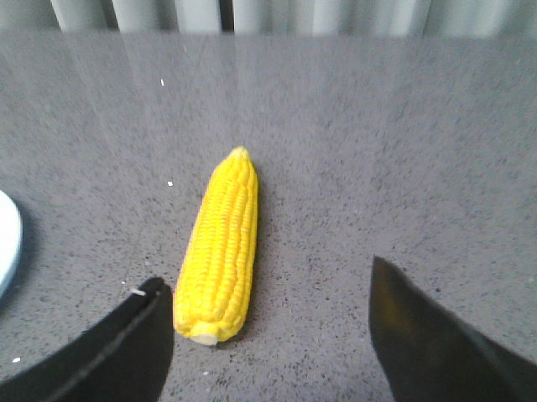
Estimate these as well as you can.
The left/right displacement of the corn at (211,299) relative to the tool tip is 3.7 cm to the left.
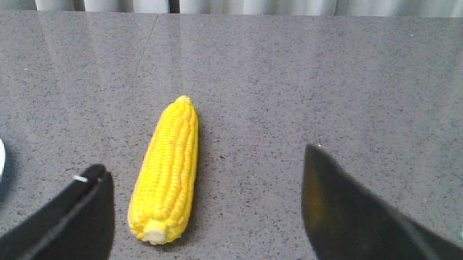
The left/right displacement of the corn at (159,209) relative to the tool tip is 3.7 cm to the left.
